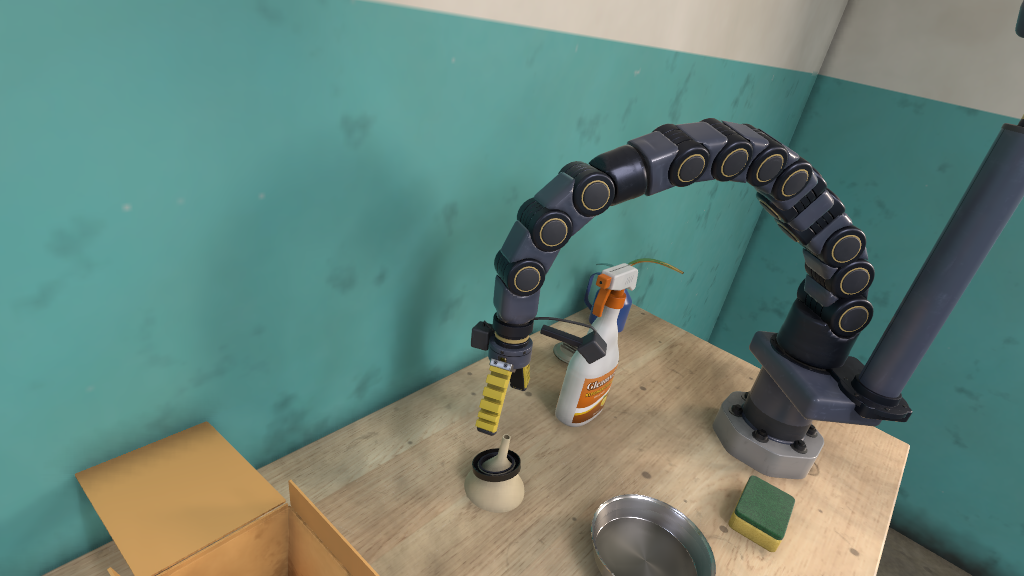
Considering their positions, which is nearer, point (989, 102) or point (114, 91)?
point (114, 91)

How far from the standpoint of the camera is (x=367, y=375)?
0.801 meters

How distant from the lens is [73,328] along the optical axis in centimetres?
48.0

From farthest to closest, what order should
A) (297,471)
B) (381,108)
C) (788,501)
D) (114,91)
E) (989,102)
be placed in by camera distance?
(989,102)
(788,501)
(297,471)
(381,108)
(114,91)

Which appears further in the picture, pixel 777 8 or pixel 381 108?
pixel 777 8

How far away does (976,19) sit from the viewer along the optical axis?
1644 mm

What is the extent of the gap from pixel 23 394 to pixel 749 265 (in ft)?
7.295

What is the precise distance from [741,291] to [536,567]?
187.4cm

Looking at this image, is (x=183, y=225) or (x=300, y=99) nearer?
(x=183, y=225)

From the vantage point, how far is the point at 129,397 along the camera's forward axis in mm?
545

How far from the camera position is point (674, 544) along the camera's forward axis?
714 millimetres

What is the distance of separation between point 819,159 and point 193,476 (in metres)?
2.101

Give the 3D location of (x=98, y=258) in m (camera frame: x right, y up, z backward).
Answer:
(-0.346, 0.025, -0.472)

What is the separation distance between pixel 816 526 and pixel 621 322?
0.505m

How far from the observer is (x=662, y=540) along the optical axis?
71.6 cm

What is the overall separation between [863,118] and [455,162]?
172.5cm

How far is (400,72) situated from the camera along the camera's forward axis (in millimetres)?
622

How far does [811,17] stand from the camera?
1.617 m

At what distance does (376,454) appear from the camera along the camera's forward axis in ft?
2.522

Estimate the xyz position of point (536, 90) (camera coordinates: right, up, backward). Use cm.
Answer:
(3.5, 28.6, -81.5)

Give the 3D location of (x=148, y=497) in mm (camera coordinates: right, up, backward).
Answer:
(-337, -194, -522)

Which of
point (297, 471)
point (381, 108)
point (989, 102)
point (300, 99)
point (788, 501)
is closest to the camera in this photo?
point (300, 99)

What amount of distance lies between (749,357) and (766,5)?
142.6cm
